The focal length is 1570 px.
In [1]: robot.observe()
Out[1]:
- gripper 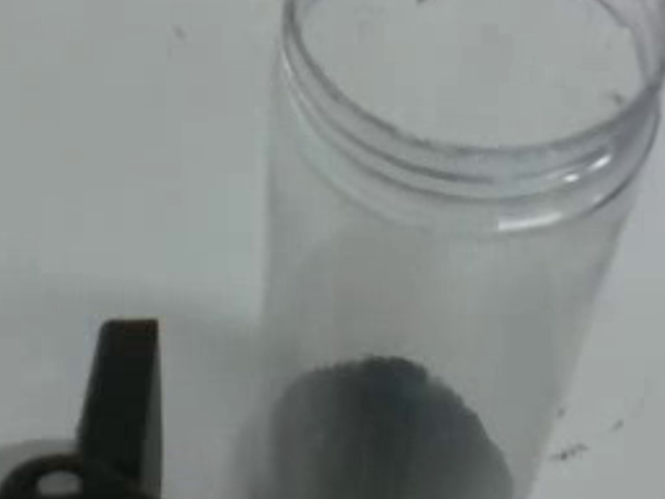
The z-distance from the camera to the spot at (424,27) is twenty-six centimetres.
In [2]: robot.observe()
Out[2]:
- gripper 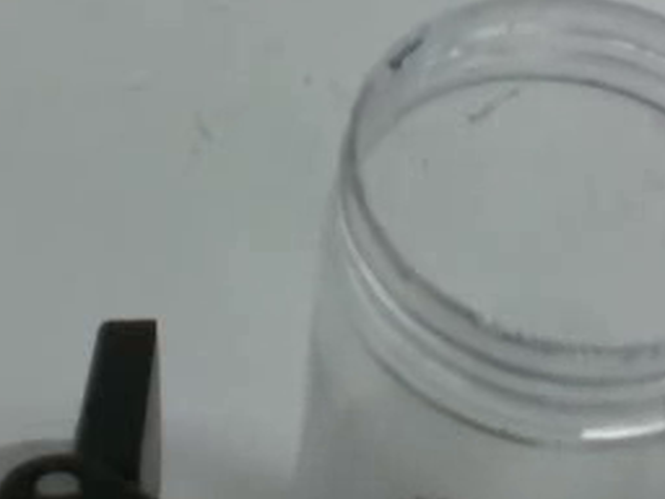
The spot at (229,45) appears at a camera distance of forty-five centimetres.
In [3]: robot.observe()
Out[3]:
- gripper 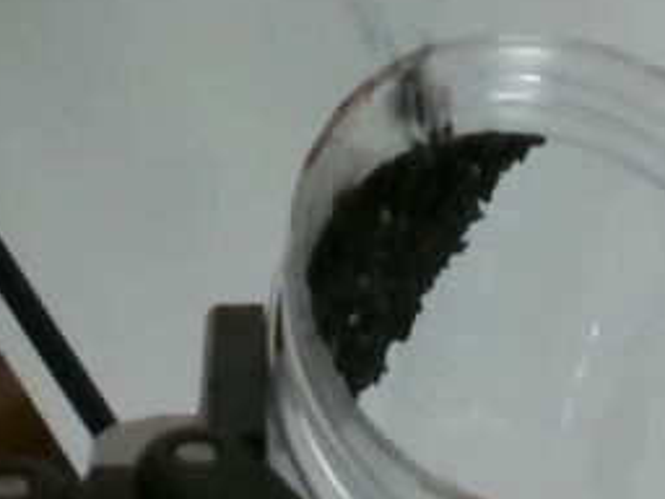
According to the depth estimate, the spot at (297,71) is one hundred four centimetres from the camera.
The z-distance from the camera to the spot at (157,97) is one hundred six centimetres.
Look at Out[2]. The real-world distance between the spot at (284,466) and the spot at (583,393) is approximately nineteen centimetres.
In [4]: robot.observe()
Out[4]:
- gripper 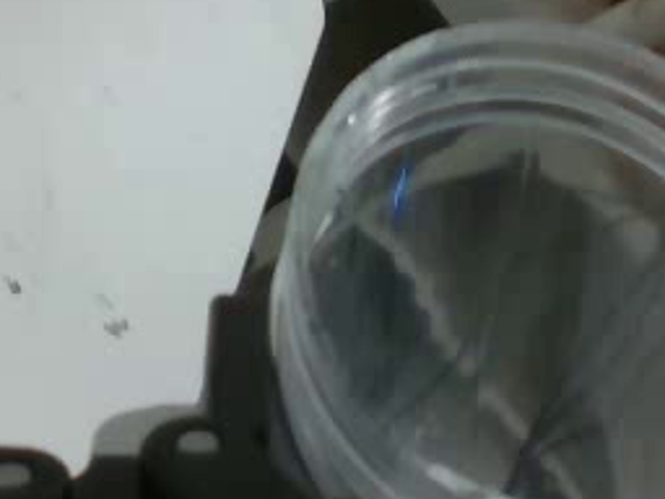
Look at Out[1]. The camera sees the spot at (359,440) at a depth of thirty centimetres.
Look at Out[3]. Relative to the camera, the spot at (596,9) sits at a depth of ninety-nine centimetres.
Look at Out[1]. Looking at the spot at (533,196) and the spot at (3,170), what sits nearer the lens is the spot at (533,196).
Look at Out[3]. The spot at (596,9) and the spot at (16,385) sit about ninety-six centimetres from each other.
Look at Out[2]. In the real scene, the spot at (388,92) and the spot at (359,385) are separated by four centimetres, point to point.
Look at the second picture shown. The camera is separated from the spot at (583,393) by nineteen centimetres.
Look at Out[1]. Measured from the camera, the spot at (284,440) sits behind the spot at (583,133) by ten centimetres.
